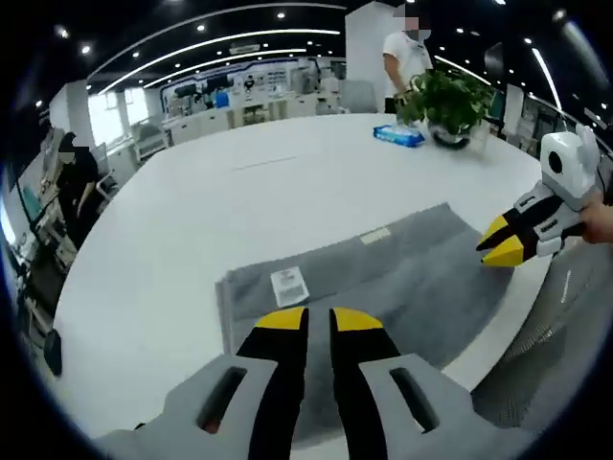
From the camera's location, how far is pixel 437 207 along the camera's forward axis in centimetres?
31.0

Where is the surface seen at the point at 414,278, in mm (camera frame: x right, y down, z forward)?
(117, 64, 212)

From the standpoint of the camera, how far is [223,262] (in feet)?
0.805

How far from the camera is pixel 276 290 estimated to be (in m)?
0.211

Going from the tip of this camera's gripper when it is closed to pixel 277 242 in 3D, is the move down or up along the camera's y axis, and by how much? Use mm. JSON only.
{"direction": "up", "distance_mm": 24}

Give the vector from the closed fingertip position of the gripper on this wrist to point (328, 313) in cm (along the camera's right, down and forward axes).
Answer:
(1.6, 3.8, 6.1)

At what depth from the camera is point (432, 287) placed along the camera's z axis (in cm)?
19.8

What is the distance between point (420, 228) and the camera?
27.7 cm

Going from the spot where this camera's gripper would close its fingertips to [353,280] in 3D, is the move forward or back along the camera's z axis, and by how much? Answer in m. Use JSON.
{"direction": "forward", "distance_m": 0.093}

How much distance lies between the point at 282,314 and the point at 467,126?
2.579 ft

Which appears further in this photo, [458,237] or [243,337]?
[458,237]

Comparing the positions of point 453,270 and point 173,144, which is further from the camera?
point 173,144

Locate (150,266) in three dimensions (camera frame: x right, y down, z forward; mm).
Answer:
(-253, 67, 235)

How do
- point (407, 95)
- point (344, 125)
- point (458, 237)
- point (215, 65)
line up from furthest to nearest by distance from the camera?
point (215, 65), point (344, 125), point (407, 95), point (458, 237)

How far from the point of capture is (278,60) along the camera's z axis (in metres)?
4.750

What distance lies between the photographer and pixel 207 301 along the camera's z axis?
7.83 inches

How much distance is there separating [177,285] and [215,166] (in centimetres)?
40.1

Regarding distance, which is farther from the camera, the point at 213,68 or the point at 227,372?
the point at 213,68

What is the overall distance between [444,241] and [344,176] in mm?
240

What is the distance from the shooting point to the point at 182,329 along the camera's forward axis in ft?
0.550

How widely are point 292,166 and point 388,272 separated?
342mm

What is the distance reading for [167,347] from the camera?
14.7 cm

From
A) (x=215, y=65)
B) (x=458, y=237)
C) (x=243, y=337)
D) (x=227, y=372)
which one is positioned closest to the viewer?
(x=227, y=372)

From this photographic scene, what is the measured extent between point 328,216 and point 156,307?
0.922 feet

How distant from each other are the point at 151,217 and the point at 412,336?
0.499 m

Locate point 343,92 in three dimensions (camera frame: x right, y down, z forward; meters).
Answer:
(0.357, -1.598, 2.096)

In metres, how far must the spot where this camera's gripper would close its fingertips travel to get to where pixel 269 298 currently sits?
0.095
